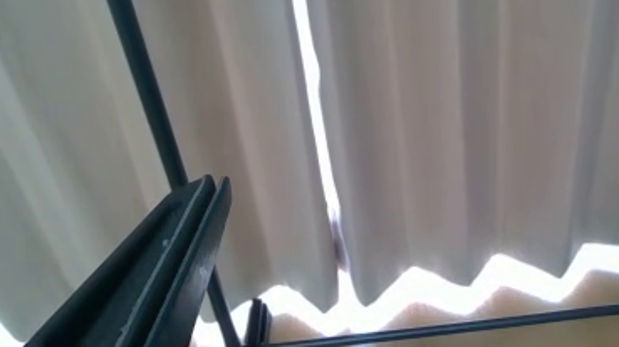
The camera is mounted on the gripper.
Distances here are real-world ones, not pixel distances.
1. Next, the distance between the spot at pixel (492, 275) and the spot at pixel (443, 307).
Approx. 4.5 inches.
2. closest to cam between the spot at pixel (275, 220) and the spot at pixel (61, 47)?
The spot at pixel (61, 47).
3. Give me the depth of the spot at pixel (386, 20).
Approx. 29.9 inches.
